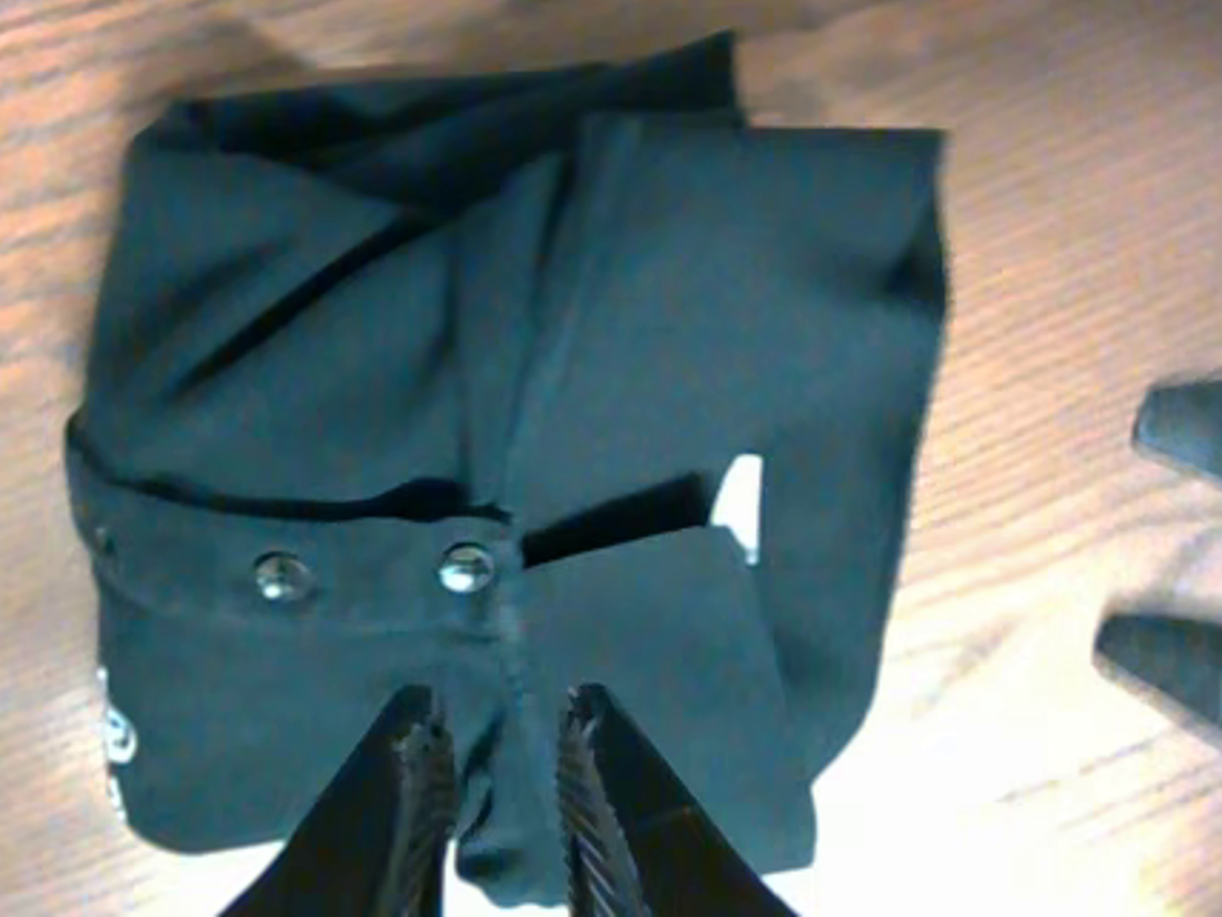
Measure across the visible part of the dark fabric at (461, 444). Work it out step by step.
Actual size ~ 18.8 cm
Opposite edges: (87, 385), (905, 516)
Size in pixels = sqrt((905 - 87)**2 + (516 - 385)**2) = 828 px
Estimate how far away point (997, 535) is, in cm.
30.1
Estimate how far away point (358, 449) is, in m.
0.191
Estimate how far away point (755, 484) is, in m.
0.209
